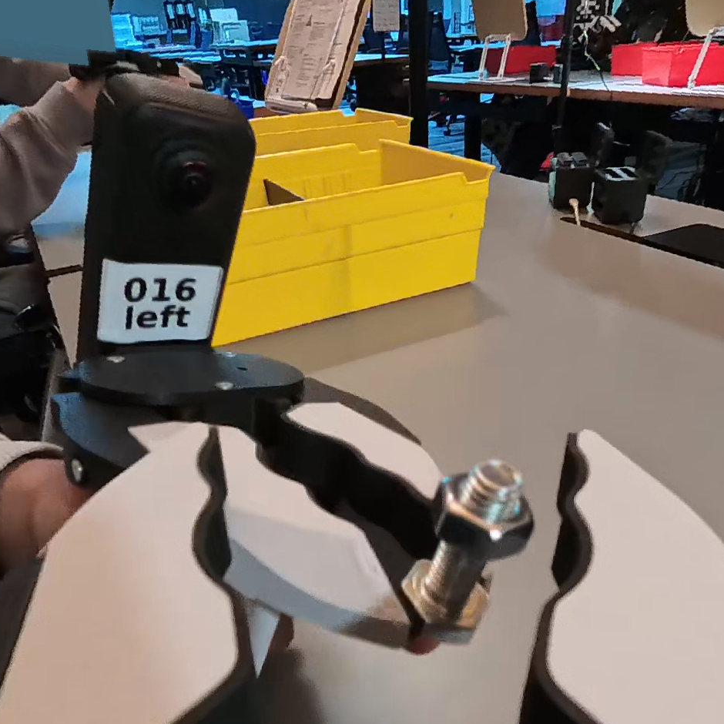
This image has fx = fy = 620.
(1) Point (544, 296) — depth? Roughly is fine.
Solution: 58 cm
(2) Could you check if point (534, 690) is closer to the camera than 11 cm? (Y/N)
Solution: Y
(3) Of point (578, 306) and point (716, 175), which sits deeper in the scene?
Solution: point (716, 175)
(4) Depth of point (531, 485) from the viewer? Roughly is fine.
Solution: 33 cm
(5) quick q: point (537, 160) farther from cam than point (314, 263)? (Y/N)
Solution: Y
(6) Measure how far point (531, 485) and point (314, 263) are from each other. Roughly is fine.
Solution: 28 cm
